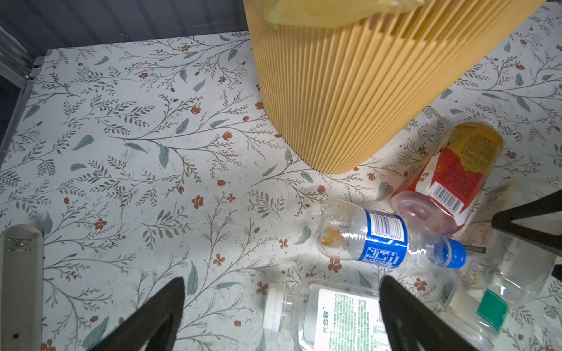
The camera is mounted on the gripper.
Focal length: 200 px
In a top-to-bottom list of what's in the photo, would the green-white bottle at x=343, y=316 be placed ahead of the blue-label bottle at x=377, y=240?
[a] no
[b] yes
[a] no
Nudging the green-white bottle at x=343, y=316 sideways with fingers on its right side in the camera's view: toward the gripper or away from the gripper?
[a] away from the gripper
[b] toward the gripper
[b] toward the gripper
If a waterline drawn on the image rose steadily from its bottom edge, which of the blue-label bottle at x=377, y=240 or the green-white bottle at x=343, y=316 would it reach last?
[a] the blue-label bottle
[b] the green-white bottle
[a] the blue-label bottle
Which of the image's two halves, left or right, should you print if you want the blue-label bottle at x=377, y=240 out of the print?
[a] right
[b] left
[b] left
